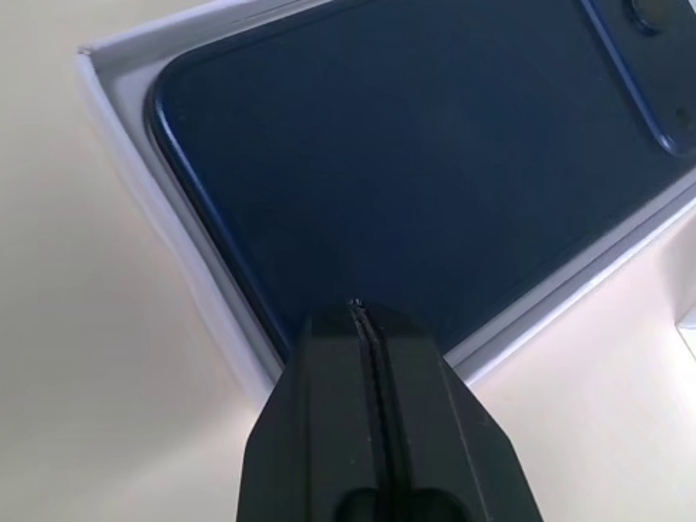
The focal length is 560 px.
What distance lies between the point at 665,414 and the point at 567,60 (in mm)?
99

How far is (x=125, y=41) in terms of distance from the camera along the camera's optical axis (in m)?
0.103

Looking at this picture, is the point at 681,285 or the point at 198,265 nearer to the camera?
the point at 198,265

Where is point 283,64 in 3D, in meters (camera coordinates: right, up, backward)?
(-0.012, 0.038, -0.109)

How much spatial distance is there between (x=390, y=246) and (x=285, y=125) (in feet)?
0.099

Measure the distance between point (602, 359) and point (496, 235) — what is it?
5.5 centimetres

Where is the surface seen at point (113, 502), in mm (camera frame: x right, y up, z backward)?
(-43, -44, -97)

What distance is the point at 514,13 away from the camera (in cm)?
14.0

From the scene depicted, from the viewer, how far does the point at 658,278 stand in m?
0.168

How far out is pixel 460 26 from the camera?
5.16 inches

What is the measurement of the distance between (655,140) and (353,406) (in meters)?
0.130

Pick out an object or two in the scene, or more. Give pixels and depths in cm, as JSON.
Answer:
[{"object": "box wall", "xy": [127, 125], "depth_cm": 9.9}]

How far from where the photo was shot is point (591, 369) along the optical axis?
0.489 feet

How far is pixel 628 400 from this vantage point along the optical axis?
153 millimetres

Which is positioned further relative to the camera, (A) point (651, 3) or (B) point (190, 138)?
(A) point (651, 3)

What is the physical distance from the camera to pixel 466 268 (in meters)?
0.117

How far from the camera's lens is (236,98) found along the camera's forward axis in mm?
102
